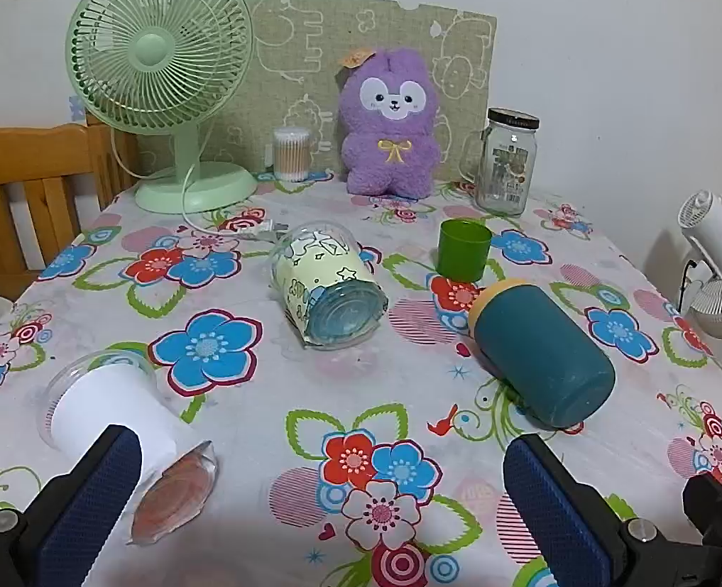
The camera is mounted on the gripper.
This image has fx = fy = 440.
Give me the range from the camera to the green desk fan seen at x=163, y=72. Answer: Around 15.5in
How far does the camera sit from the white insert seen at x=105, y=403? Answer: Around 6.8in
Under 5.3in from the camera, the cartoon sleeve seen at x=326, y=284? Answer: No
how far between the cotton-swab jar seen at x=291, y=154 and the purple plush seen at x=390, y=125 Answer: Around 6.3in
